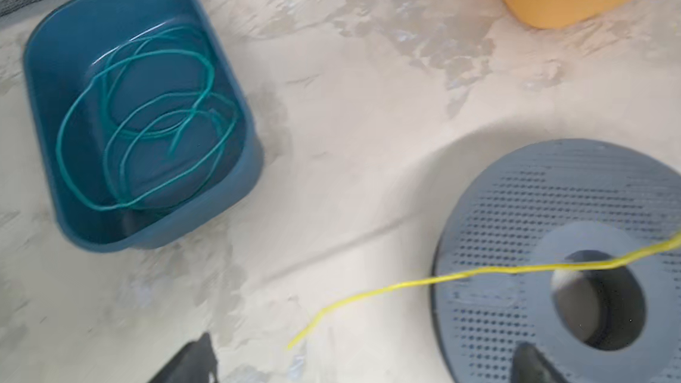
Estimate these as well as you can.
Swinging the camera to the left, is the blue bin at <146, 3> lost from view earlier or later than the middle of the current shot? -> later
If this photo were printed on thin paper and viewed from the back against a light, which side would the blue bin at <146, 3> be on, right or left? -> right
